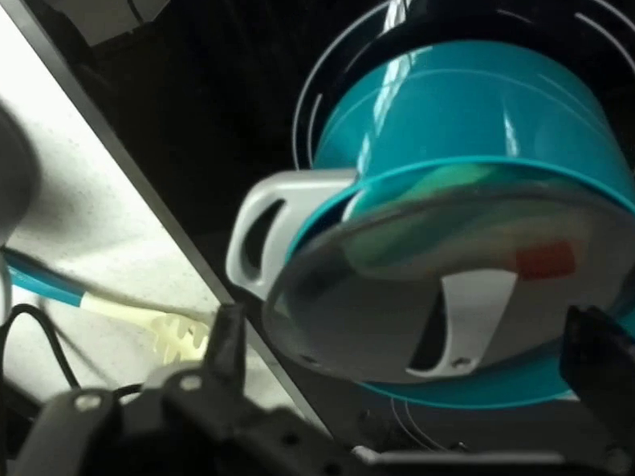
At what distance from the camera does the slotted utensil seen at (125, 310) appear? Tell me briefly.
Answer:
13.6 in, roughly.
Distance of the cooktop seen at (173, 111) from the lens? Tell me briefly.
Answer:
Depth: 9.8 in.
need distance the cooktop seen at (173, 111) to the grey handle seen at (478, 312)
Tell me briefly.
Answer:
My estimate is 6.1 in.
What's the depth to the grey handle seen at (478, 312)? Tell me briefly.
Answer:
It's about 6.3 in away.
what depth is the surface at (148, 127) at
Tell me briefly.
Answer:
Depth: 10.1 in.
